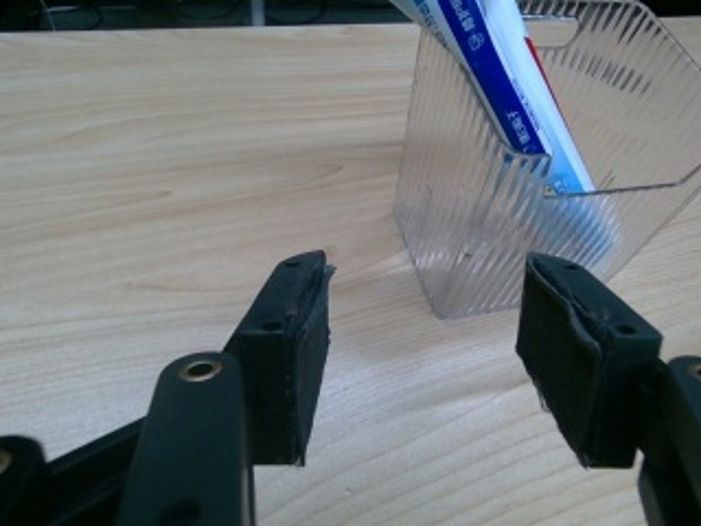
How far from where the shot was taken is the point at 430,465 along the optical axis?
18.8cm

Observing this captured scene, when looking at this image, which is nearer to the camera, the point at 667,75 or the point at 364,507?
the point at 364,507

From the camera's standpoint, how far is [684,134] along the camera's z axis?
0.637 ft

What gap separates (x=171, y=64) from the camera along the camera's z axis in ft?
1.11

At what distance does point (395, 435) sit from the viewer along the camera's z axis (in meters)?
0.20

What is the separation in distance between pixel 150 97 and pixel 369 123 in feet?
0.47

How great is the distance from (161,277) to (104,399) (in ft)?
0.20

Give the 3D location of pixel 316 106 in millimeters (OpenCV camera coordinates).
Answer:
(-23, -107, 327)

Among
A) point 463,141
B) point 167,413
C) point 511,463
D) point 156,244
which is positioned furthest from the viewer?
point 156,244

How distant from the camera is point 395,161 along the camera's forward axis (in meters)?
0.30

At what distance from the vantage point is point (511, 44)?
0.17 metres

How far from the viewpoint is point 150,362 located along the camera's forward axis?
0.20 m

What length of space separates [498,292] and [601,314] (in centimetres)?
14.7

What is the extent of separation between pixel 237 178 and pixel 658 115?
0.708 ft

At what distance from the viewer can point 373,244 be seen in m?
0.26

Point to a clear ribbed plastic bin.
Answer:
(618, 132)

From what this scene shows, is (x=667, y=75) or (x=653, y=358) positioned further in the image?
(x=667, y=75)

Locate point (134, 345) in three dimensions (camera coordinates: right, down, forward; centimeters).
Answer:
(-9.1, 3.5, 20.7)
